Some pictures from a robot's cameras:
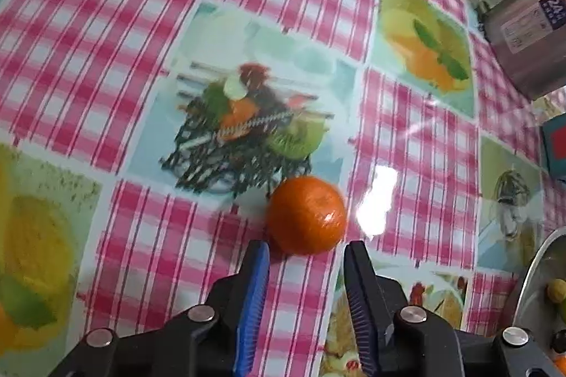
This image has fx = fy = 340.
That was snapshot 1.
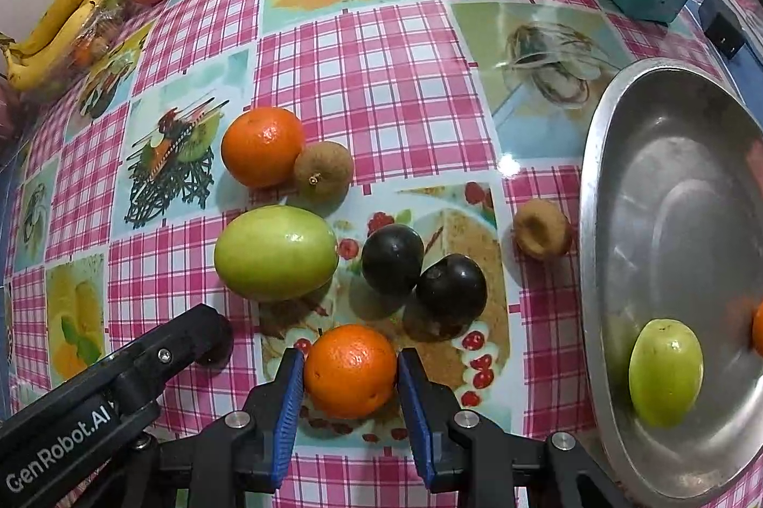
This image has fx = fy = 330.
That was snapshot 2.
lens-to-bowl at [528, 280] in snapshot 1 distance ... 21 centimetres
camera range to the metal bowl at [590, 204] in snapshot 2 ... 9 centimetres
